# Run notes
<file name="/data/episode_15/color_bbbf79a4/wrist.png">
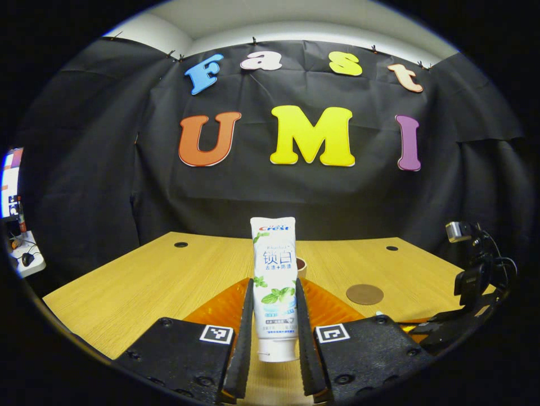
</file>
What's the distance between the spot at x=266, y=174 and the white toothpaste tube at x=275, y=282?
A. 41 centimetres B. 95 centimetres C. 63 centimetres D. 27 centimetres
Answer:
C.
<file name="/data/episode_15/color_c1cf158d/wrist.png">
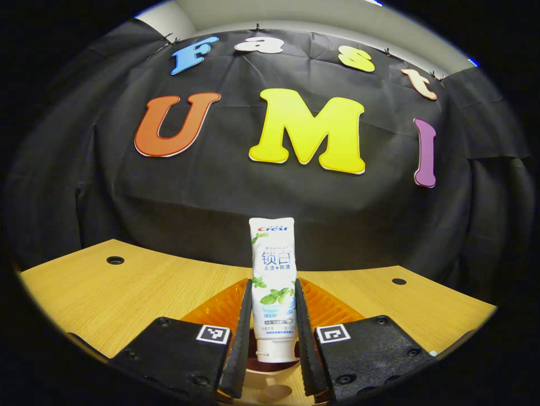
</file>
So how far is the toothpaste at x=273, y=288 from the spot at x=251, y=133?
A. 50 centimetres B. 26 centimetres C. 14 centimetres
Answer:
A.
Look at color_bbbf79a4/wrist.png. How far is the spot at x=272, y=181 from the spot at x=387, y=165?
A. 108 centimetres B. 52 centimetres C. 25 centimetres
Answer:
B.
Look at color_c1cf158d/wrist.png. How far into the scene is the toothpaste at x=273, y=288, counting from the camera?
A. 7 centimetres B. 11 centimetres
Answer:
B.
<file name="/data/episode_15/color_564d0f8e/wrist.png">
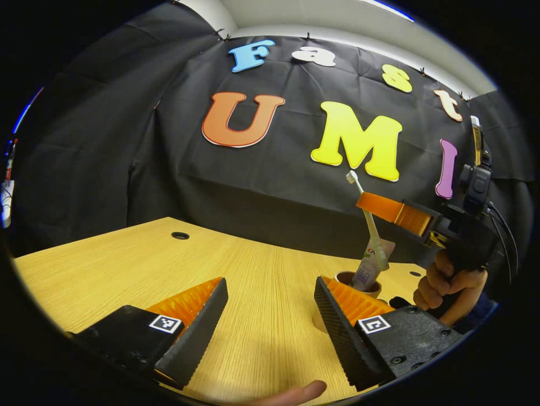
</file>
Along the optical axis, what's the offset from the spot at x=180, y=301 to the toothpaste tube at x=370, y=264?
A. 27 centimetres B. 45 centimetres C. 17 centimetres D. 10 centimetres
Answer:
D.
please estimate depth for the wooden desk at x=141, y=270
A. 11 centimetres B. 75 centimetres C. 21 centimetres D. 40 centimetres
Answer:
C.
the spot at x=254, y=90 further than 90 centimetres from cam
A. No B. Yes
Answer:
A.
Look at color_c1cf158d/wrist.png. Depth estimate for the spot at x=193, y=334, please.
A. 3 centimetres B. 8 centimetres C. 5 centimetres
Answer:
C.
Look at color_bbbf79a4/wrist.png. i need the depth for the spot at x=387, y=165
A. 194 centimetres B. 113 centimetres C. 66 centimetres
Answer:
C.
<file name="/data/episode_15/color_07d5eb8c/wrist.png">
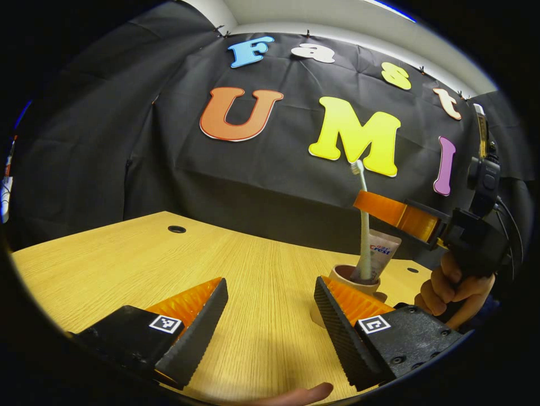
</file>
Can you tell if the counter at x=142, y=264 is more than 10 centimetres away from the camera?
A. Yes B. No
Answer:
A.
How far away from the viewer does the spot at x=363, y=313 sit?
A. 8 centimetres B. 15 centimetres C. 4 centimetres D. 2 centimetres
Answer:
A.
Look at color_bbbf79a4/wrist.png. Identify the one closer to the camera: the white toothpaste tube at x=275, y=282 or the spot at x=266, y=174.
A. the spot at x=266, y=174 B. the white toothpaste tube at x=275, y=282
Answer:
B.
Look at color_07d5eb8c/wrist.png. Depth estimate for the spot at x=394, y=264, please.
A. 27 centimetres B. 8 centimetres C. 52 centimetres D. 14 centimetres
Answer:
C.
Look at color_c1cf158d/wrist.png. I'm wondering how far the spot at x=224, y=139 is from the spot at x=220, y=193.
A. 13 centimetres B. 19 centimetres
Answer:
B.
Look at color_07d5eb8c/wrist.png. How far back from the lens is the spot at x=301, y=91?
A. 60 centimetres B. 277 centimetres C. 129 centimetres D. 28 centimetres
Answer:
A.
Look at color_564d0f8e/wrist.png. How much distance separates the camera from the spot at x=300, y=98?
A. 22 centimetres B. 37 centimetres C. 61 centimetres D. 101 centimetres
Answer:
C.
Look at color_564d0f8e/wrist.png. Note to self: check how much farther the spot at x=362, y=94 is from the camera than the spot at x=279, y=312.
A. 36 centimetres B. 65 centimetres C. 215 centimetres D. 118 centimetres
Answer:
A.
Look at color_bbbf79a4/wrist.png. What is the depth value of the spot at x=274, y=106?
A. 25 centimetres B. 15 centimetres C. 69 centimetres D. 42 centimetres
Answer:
C.
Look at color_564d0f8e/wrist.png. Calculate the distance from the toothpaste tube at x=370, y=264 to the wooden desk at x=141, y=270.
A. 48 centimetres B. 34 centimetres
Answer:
B.
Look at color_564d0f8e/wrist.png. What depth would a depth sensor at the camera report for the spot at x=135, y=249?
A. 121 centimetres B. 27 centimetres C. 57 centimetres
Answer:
B.
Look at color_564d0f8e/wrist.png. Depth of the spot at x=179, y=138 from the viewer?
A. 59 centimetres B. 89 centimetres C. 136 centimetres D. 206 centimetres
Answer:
A.
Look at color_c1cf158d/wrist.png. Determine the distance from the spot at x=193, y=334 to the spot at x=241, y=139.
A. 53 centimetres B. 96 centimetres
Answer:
A.
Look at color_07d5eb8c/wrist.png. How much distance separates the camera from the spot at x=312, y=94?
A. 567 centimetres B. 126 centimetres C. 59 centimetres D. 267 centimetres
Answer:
C.
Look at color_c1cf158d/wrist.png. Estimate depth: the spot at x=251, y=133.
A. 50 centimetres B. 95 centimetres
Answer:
A.
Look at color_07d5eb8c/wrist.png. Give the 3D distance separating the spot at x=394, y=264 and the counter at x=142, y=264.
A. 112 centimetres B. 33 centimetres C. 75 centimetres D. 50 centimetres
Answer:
C.
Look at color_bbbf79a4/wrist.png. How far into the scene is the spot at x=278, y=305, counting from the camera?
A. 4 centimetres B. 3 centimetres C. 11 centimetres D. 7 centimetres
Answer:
C.
